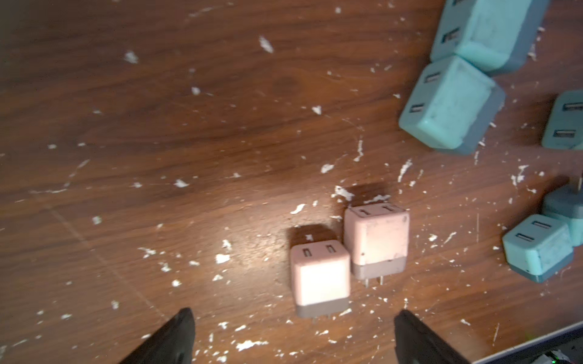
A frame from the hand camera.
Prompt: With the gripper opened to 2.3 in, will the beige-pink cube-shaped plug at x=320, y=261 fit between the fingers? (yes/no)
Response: Yes

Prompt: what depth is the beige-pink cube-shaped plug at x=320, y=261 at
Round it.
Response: Somewhere near 14 cm.

